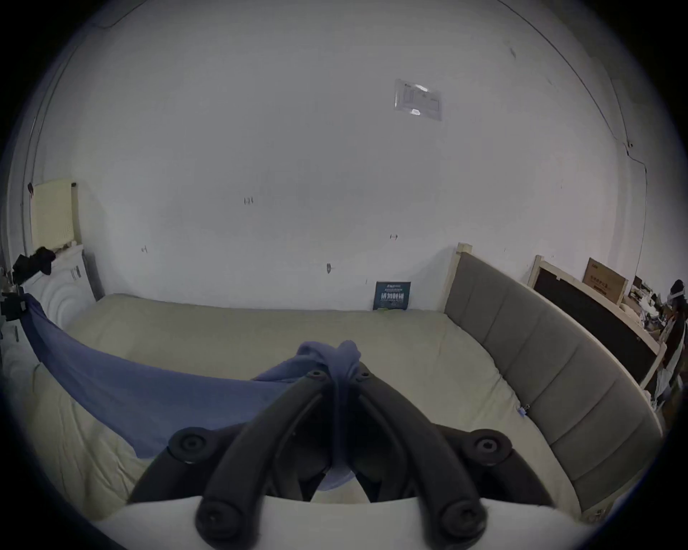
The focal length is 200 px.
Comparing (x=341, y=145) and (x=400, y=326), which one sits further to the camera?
(x=400, y=326)

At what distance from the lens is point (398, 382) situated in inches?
20.74

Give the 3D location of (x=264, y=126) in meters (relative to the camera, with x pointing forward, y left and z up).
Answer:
(0.608, 0.306, 0.572)

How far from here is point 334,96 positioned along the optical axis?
1.940 ft

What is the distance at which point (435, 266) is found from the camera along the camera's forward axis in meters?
0.925

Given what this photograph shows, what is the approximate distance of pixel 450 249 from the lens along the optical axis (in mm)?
900

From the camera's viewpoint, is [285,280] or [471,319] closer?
[471,319]

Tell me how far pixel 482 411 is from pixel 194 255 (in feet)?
3.949

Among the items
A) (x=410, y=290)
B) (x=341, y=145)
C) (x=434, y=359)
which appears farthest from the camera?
(x=410, y=290)

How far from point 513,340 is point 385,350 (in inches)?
17.35

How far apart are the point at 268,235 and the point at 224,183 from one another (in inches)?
11.36

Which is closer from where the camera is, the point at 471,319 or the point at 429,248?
the point at 471,319

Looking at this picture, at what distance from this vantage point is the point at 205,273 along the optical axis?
0.793 metres

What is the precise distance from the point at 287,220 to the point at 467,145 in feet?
2.903

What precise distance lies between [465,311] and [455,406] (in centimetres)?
44.0

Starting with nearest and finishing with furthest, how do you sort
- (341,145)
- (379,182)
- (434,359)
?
(434,359), (341,145), (379,182)

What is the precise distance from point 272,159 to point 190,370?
787 millimetres

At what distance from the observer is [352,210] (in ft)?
2.567

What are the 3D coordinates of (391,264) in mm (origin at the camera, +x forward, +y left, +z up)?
(895, -214, 49)

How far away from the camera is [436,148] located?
70.8 cm

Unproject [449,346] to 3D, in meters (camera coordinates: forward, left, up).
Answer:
(0.663, -0.392, -0.265)

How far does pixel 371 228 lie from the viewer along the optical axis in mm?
821

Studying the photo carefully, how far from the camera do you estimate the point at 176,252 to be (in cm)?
73.5
